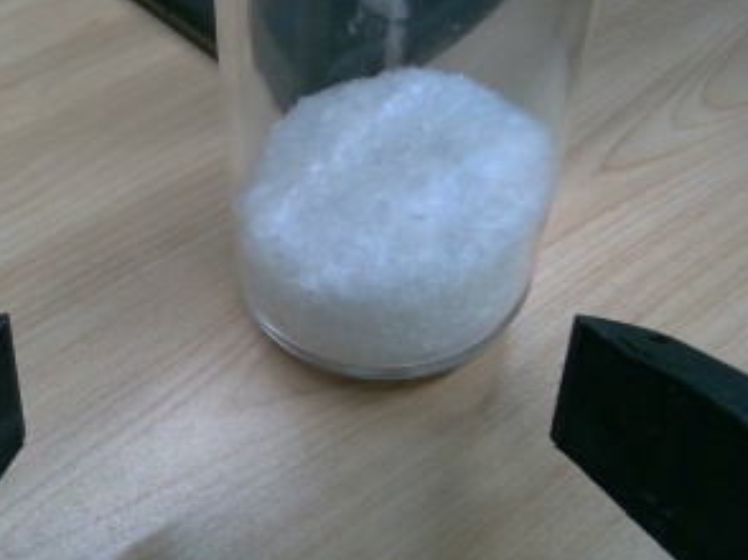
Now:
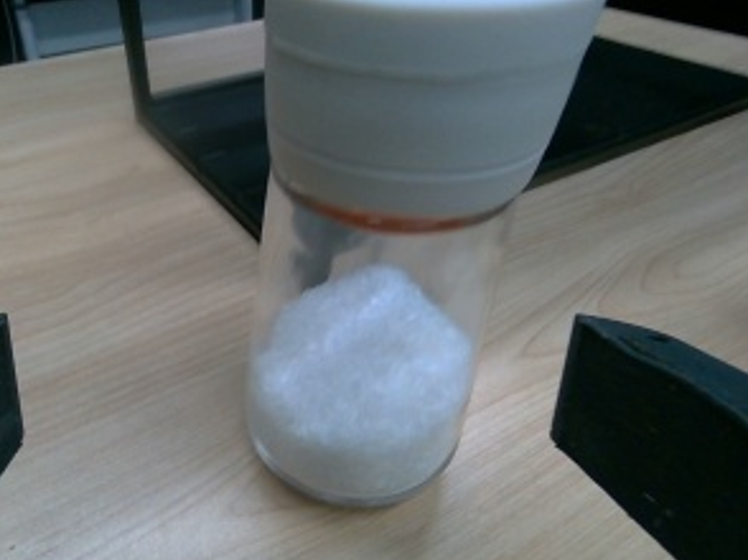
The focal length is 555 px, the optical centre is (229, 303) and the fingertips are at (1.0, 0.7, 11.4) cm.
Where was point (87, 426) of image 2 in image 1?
[48, 322]
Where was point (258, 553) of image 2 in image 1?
[271, 453]
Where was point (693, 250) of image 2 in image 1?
out of view
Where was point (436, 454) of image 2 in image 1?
[505, 293]
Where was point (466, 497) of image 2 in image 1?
[544, 353]
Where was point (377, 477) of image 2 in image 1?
[423, 335]
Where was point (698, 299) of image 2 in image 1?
out of view
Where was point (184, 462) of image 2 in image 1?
[170, 350]
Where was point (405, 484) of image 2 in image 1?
[464, 342]
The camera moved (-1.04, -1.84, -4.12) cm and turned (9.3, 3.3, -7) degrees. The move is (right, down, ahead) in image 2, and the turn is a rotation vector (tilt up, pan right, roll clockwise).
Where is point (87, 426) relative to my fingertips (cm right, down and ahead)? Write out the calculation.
Same point in image 1: (48, 322)
Lens distortion: small
Without the rotation = (48, 322) rotated by (-9.3, -3.3, 7) degrees = (2, 389)
Disparity in x = 2 − 87 = -85 px
Pixels from centre = 2 − 229 = -227 px
Depth = (focal length × move right − pixels from centre × move ahead) / disparity = (555 × (-1.04) − (-227) × (-4.12)) / (-85) = (-577.2 − 935.24) / (-85) = -1512.44 / (-85) = 17.8 cm
Right of the camera = (x − centre x) × depth / focal length = (87 − 229) × 17.8 / 555 = -4.6 cm
Down from the camera = (y − centre y) × depth / focal length = (426 − 303) × 17.8 / 555 = 3.9 cm
From the fingertips = (right, down, depth) − fingertips = (-4.6, 3.9, 17.8) − (1.0, 0.7, 11.4) = (-5.6, 3.2, 6.4) cm
Between the fingers? no
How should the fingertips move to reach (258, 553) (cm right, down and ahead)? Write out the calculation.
Same point in image 1: (271, 453)
Lens distortion: small
Without the rotation = (271, 453) rotated by (-9.3, -3.3, 7) degrees = (215, 557)
Disparity in x = 215 − 258 = -43 px
Pixels from centre = 215 − 229 = -14 px
Depth = (focal length × move right − pixels from centre × move ahead) / disparity = (555 × (-1.04) − (-14) × (-4.12)) / (-43) = (-577.2 − 57.68) / (-43) = -634.88 / (-43) = 14.8 cm
Right of the camera = (x − centre x) × depth / focal length = (258 − 229) × 14.8 / 555 = 0.8 cm
Down from the camera = (y − centre y) × depth / focal length = (553 − 303) × 14.8 / 555 = 6.7 cm
From the fingertips = (right, down, depth) − fingertips = (0.8, 6.7, 14.8) − (1.0, 0.7, 11.4) = (-0.2, 6.0, 3.4) cm
Between the fingers? no
